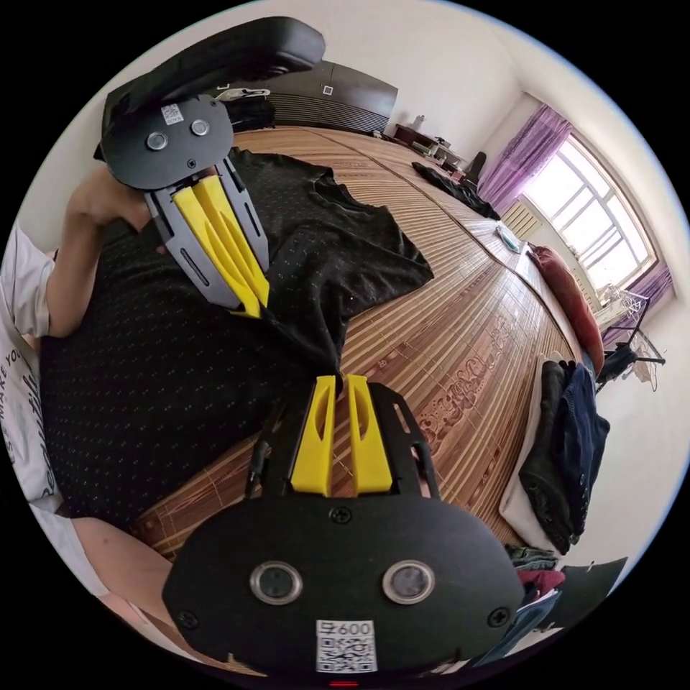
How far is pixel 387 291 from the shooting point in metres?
0.296

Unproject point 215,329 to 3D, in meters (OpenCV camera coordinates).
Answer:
(-0.148, -0.028, 0.203)

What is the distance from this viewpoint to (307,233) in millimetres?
300

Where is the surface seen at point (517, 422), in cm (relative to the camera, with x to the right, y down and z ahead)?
(28.8, 11.3, 25.5)

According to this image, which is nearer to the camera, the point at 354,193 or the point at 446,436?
the point at 446,436

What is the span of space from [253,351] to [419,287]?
0.283m

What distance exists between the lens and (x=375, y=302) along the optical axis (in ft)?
0.922

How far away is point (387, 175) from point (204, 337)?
78.7 centimetres

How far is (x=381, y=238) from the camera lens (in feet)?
1.165

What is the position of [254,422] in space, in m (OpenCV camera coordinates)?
(-0.089, 0.066, 0.179)

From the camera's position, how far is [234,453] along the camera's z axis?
172 millimetres

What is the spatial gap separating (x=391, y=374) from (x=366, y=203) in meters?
0.422

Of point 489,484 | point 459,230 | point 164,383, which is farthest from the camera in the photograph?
point 459,230

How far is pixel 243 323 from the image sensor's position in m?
0.213

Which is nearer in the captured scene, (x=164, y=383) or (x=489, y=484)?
(x=164, y=383)

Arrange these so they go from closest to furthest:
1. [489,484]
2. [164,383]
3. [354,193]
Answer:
[164,383], [489,484], [354,193]

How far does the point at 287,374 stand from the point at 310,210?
32.8 cm

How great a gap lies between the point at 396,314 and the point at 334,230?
190 mm

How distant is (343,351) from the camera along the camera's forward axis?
25.0 cm

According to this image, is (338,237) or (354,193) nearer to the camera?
(338,237)

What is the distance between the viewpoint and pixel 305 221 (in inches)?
12.40

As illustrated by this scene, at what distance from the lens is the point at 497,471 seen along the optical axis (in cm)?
21.0

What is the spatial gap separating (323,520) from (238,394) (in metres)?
0.174
